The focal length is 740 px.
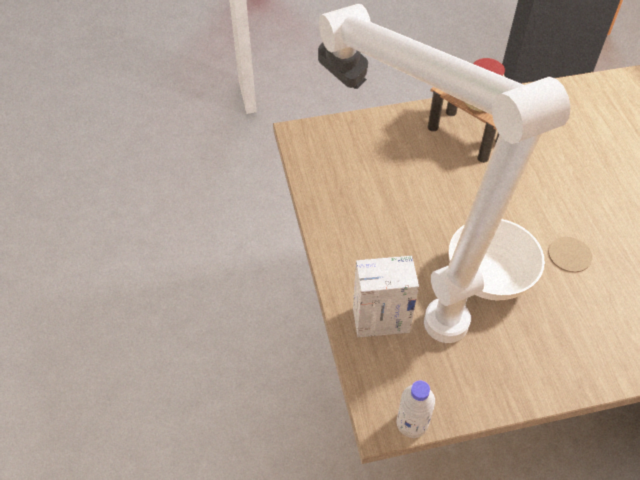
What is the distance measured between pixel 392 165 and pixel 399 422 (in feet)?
2.047

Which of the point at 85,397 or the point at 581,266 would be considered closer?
the point at 581,266

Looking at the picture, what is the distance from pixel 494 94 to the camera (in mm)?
938

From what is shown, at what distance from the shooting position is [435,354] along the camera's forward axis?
138.2cm

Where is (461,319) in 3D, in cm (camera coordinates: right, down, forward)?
(26.5, 14.9, 138.7)

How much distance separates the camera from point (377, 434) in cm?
128.8

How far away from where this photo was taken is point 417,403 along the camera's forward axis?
120.0 cm

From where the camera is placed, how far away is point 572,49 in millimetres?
2528

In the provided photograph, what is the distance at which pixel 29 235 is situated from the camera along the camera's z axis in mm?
2431

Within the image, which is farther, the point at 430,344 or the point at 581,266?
the point at 581,266

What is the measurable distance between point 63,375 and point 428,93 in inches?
65.31

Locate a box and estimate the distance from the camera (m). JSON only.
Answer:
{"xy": [384, 296], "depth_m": 1.295}

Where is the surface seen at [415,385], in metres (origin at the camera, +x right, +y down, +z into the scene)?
(0.155, 0.236, 1.197)

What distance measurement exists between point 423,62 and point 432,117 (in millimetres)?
654

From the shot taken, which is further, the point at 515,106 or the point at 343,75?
the point at 343,75

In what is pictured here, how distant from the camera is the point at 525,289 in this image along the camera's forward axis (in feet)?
4.535

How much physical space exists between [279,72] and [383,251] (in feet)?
5.173

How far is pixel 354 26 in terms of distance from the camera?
3.961ft
